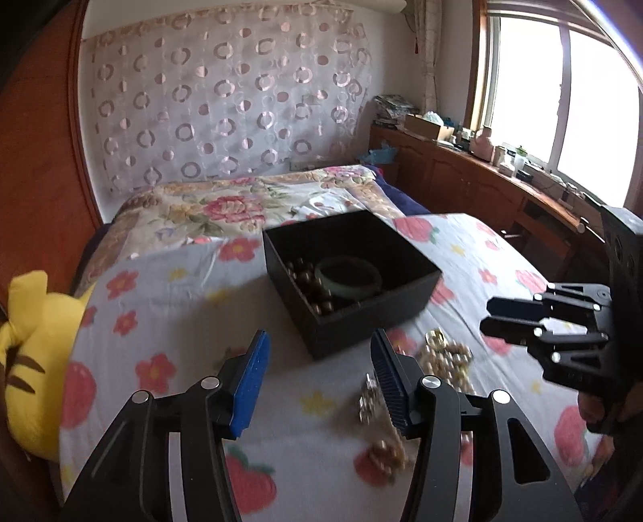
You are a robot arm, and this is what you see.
### Calculate the distance from the flowered quilt @ 249,200 to the spot at 121,283. Give it in meters. Leave out the unit.
0.851

### What distance is the spot at 278,62 from the camera at, in meters? Leave out the unit.
1.317

### I want to know how far the spot at 123,182 is from the spot at 278,62. Give it in meters. Leave out the unit.
1.509

### Distance, the spot at 282,314 to the spot at 355,66, in meters? Leave out the unit.
2.168

### How far is the flowered quilt @ 249,200 from me, looking through this camera, in meters? Leave out the unit.
1.023

### Camera-to-spot at 120,351 range, in meters? Leave out the unit.
0.175

### What's the straight distance from the spot at 120,351 over to the spot at 219,160, in meters? Leave out the unit.
1.877

### From where this photo was taken, how far away is the spot at 121,283, in meters? Leave out the unit.
0.242

